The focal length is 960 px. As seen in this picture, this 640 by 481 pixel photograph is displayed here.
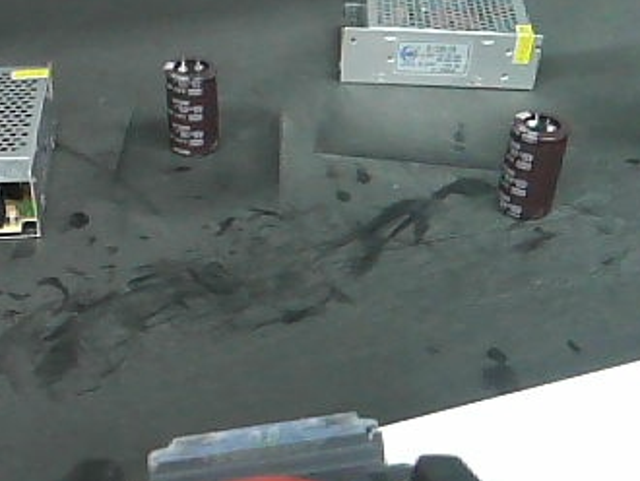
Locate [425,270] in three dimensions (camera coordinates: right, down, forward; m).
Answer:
(0.053, 0.015, 0.489)

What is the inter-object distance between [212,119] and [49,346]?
191 mm

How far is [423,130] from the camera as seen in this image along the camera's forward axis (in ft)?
1.998

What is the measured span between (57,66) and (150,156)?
0.143 m

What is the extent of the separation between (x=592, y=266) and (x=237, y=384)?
199 mm

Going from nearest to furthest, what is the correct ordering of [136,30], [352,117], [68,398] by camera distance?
[68,398] → [352,117] → [136,30]

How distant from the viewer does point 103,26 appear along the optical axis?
726 mm

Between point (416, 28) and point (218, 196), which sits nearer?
point (218, 196)

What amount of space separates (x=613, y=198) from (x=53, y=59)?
38.7 cm

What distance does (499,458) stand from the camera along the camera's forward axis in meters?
0.362

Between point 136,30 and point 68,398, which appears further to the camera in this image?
point 136,30

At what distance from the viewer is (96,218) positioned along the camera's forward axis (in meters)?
0.515

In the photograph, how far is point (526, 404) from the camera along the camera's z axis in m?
0.385

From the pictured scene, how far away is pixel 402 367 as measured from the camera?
0.429 meters

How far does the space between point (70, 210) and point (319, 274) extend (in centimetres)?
14.5

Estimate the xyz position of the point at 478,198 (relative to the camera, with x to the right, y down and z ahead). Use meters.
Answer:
(0.088, -0.023, 0.546)

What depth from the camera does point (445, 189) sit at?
1.812ft

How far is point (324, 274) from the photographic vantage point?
1.583 ft

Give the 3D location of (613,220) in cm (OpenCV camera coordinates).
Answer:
(15.9, -1.1, 53.4)

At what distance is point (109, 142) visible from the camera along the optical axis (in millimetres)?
583

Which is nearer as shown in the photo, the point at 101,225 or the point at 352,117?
the point at 101,225

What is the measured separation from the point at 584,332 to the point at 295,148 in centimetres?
21.3

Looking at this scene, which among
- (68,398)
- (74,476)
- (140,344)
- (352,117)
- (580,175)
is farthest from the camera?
(352,117)
